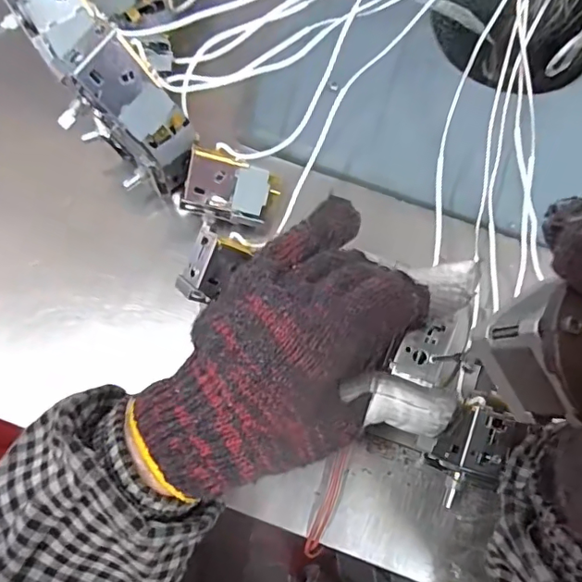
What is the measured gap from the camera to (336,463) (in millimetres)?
305

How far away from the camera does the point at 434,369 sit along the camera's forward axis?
24.2cm

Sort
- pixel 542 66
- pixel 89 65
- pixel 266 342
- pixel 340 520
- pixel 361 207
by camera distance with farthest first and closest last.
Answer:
pixel 542 66
pixel 361 207
pixel 340 520
pixel 89 65
pixel 266 342

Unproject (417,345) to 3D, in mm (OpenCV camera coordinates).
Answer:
(61, 27, 246)

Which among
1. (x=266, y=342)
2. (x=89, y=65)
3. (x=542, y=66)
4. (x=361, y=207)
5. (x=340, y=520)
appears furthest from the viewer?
(x=542, y=66)

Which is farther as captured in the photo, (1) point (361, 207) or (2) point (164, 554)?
(1) point (361, 207)

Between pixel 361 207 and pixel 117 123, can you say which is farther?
pixel 361 207

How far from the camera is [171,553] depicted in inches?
8.96

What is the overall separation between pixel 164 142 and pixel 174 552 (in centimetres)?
23.1

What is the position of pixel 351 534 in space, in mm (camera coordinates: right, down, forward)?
(37, 147, 296)

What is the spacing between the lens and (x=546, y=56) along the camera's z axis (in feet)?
1.341

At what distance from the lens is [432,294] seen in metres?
0.230

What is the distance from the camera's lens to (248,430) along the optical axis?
21.4 centimetres

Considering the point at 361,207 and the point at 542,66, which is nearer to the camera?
the point at 361,207

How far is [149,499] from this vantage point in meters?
0.218

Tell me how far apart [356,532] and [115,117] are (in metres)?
0.271

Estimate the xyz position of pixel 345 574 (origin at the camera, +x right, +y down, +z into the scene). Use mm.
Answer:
(55, 284, 487)

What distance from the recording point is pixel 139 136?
303 millimetres

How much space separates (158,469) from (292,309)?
0.298ft

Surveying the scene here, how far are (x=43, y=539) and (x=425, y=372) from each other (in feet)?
0.626

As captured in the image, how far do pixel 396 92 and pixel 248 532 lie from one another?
407 millimetres

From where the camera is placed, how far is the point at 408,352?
0.246 meters

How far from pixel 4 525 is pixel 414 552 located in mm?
221
